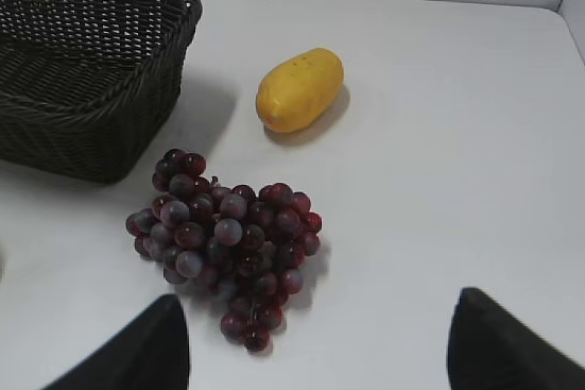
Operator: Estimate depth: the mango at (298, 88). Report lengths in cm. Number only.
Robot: 47.4
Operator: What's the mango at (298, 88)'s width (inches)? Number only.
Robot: 2.5
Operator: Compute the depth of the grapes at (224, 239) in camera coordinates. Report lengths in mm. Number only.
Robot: 341
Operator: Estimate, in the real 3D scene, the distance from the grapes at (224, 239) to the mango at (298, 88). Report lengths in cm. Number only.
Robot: 19.3
